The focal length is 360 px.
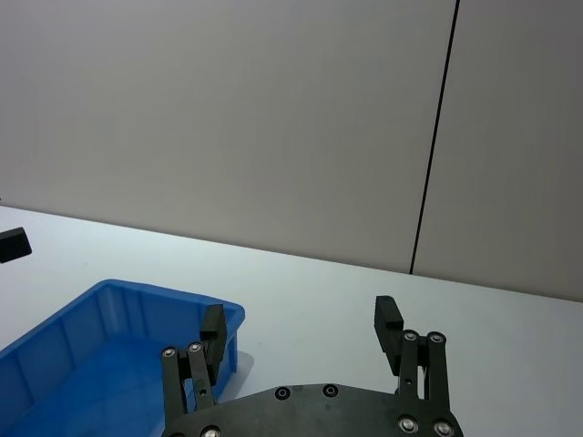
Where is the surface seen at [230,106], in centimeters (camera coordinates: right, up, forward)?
(-9.3, 17.4, 55.4)

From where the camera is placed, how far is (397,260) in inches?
22.48

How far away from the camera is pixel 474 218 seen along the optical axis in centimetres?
50.9

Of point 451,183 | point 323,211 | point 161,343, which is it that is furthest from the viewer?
point 323,211

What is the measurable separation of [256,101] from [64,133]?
14.94 inches

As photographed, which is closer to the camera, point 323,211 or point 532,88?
point 532,88

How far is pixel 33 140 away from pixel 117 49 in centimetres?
27.3

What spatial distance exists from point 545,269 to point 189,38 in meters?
0.619

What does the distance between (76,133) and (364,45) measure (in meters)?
0.519

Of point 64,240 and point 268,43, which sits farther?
point 64,240

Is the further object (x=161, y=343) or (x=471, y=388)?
(x=161, y=343)

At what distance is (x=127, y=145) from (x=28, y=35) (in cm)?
23.2

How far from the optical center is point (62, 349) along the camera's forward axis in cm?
35.2

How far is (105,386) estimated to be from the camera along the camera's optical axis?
1.158 ft

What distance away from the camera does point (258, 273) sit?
0.554 m

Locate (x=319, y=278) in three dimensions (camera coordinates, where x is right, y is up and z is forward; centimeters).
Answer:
(4.4, -9.0, 54.6)

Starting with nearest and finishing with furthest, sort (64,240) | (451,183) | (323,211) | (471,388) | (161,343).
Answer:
(471,388) < (161,343) < (451,183) < (323,211) < (64,240)

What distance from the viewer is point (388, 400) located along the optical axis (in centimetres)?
10.1

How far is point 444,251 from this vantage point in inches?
21.37

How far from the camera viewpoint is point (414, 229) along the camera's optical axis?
0.543m

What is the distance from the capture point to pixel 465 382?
0.373 metres

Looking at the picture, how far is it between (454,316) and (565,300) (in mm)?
173

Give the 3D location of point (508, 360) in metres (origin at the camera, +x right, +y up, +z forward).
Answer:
(0.247, -0.161, 0.402)
